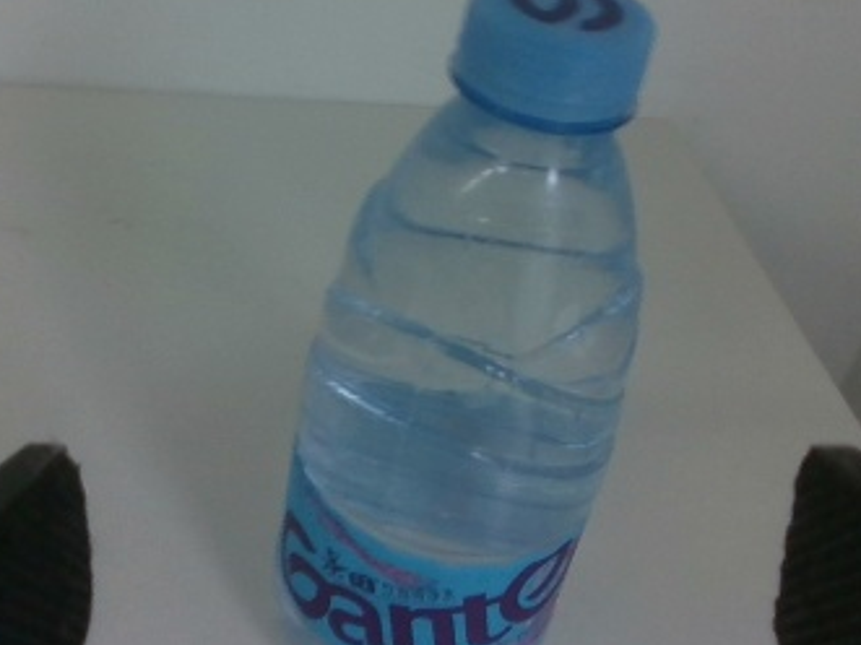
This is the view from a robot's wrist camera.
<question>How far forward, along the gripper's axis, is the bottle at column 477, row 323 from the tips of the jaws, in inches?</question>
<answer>About 3.4 in</answer>
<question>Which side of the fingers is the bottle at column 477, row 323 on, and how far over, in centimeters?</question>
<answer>1.1 cm right</answer>
